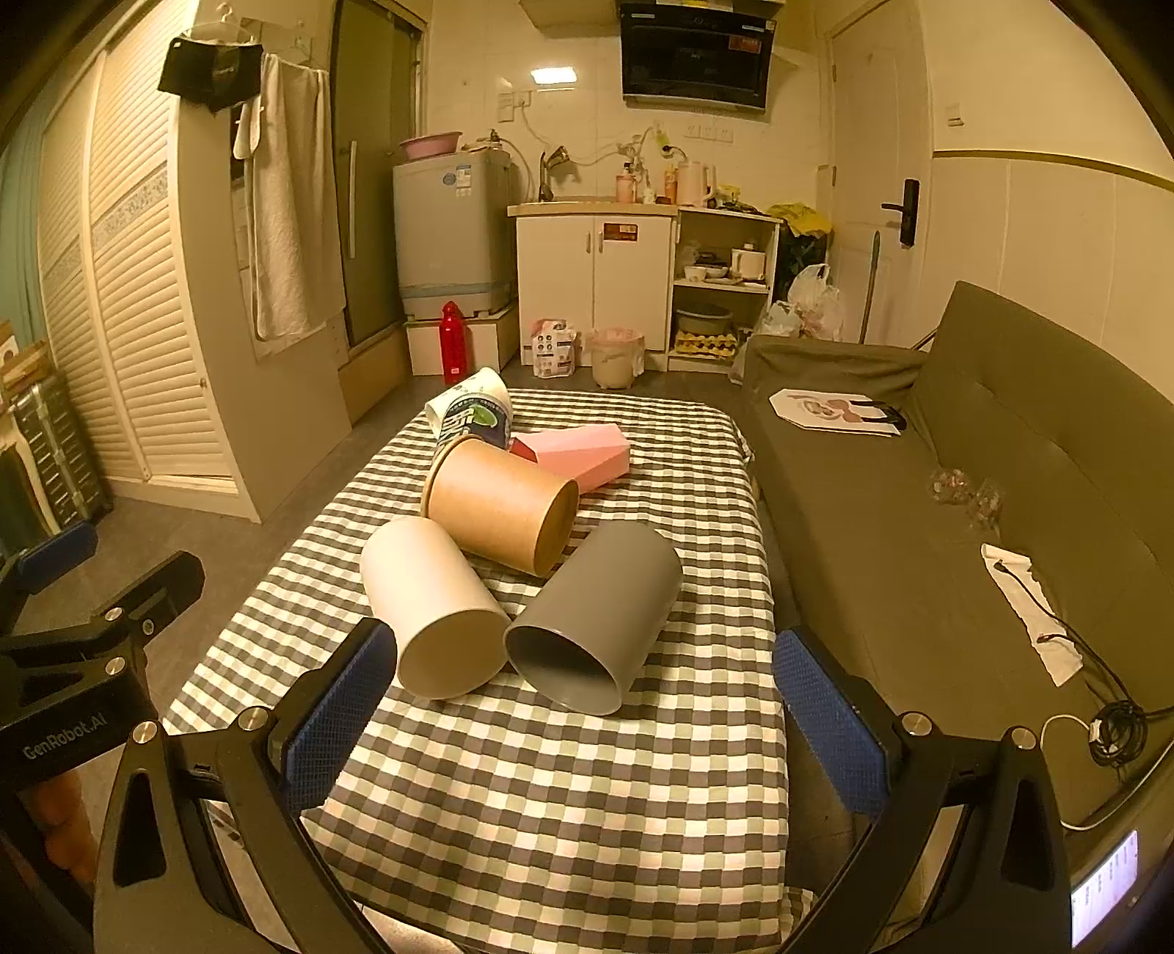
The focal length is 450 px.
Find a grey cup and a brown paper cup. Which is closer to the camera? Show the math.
Grey cup: pixel (580, 643), depth ~ 19.9 cm
Brown paper cup: pixel (507, 511), depth ~ 28.9 cm
Depths: 19.9 < 28.9
Answer: grey cup
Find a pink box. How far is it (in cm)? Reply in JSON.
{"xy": [593, 455], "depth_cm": 38.7}
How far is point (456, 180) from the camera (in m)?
1.572
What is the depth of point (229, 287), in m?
0.877
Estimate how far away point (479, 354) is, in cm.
205.1
